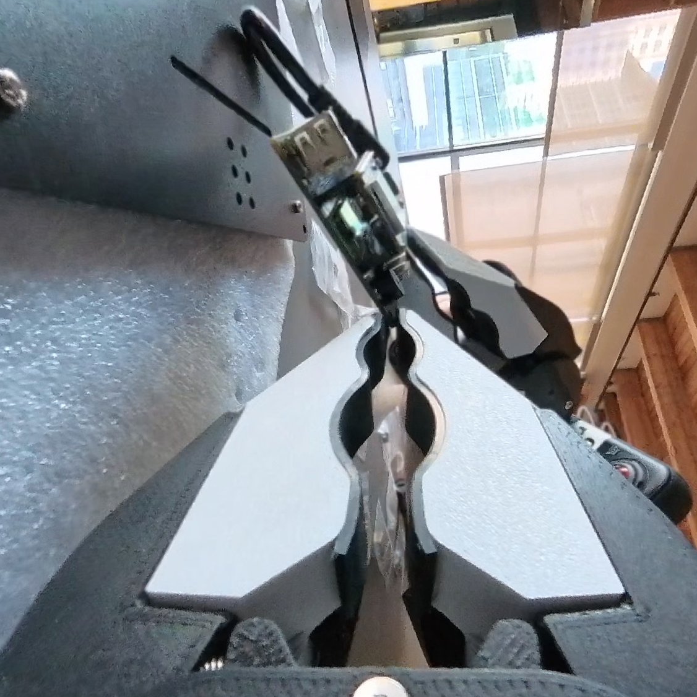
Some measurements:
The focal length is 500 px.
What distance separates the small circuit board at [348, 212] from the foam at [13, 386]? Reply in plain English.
From the small circuit board at [348, 212] to the foam at [13, 386] it is 9.0 cm.
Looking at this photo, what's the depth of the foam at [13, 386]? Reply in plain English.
From where the picture was taken, the foam at [13, 386] is about 8.5 cm away.
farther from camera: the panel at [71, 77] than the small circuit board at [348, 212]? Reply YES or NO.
NO
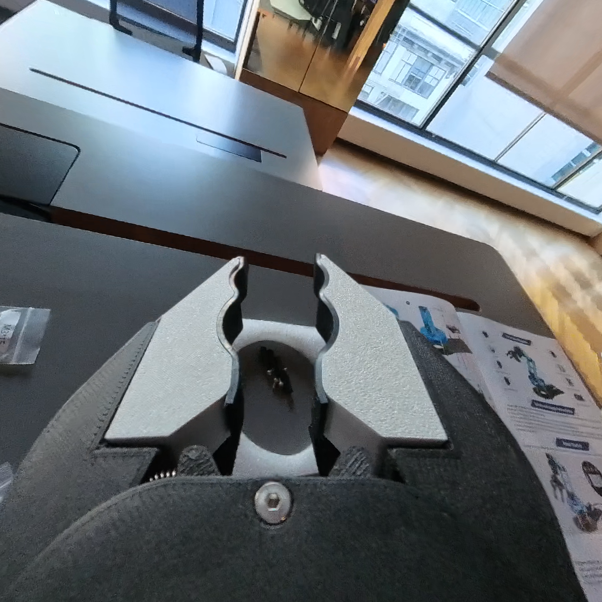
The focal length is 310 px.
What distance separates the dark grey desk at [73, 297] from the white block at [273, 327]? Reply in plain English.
From the dark grey desk at [73, 297] to the white block at [273, 327] it is 15.7 cm.
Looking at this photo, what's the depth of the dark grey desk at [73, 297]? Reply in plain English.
From where the picture was taken, the dark grey desk at [73, 297] is about 22.4 cm away.
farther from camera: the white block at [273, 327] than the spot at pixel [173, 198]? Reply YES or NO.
NO
